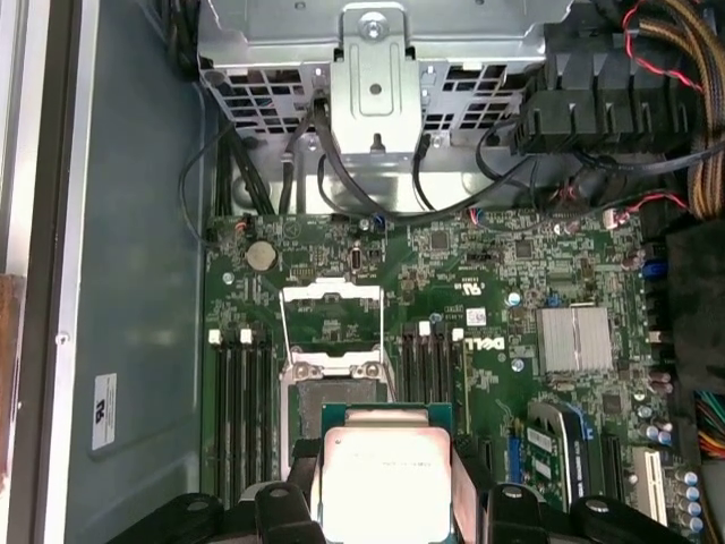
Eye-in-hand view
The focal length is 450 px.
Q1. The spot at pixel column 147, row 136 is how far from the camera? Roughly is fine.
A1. About 23 centimeters from the camera.

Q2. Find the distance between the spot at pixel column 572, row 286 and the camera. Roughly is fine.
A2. It's about 31 centimeters away.

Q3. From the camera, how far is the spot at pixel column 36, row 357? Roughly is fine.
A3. It's about 15 centimeters away.

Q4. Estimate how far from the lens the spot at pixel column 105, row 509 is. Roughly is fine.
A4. About 19 centimeters.

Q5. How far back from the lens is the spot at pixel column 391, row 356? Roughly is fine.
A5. 30 centimeters.

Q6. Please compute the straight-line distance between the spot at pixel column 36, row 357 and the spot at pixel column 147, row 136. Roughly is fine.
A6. roughly 13 centimeters

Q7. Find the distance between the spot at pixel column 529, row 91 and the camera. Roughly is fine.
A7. The camera is 26 centimeters from the spot at pixel column 529, row 91.

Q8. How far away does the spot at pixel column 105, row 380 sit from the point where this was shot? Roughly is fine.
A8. That's 19 centimeters.

